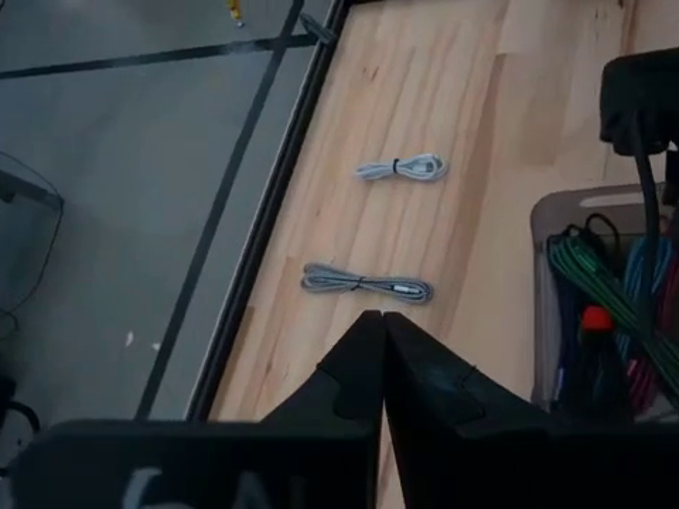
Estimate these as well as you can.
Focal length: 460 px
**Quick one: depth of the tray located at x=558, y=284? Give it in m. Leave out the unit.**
0.41

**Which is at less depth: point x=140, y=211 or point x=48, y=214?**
point x=140, y=211

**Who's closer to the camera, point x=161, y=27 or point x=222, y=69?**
point x=222, y=69

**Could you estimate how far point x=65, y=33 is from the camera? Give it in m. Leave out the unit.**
3.24

